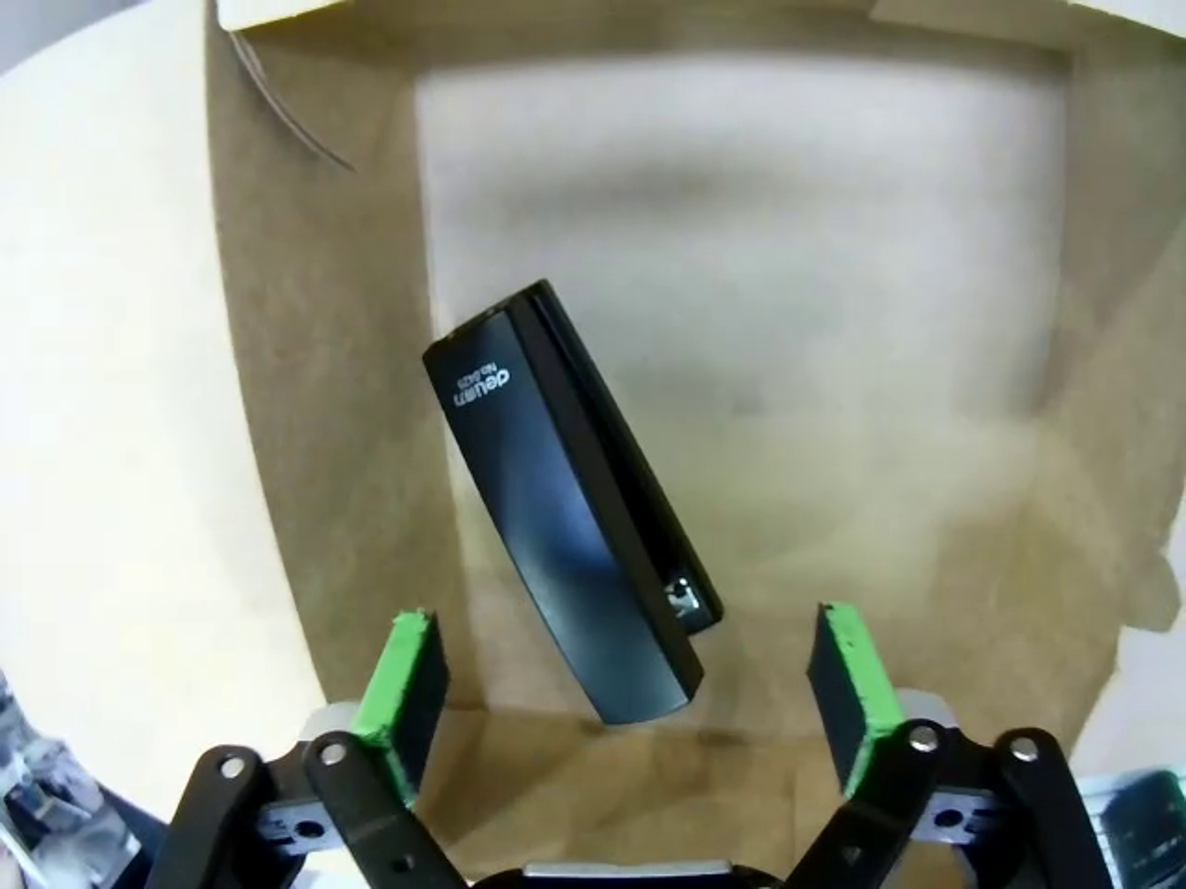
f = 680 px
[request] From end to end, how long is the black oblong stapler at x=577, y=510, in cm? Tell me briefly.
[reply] The actual length of the black oblong stapler at x=577, y=510 is close to 11.5 centimetres.
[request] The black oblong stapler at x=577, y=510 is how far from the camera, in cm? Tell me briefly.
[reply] The camera sees the black oblong stapler at x=577, y=510 at a depth of 16.6 centimetres.
